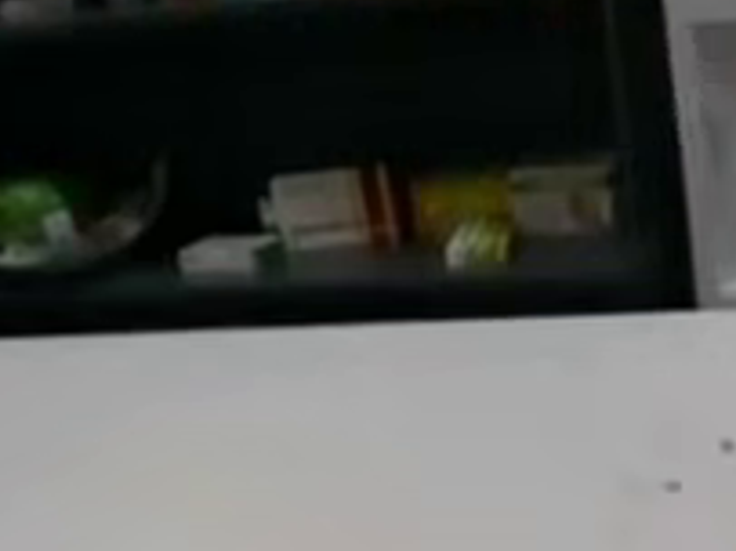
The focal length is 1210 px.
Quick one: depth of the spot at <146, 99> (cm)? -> 202.2cm
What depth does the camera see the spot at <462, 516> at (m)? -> 0.417m
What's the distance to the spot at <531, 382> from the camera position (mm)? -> 502mm
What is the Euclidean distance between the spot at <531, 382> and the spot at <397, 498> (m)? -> 0.092m
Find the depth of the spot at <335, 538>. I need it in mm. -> 422mm
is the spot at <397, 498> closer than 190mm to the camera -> no
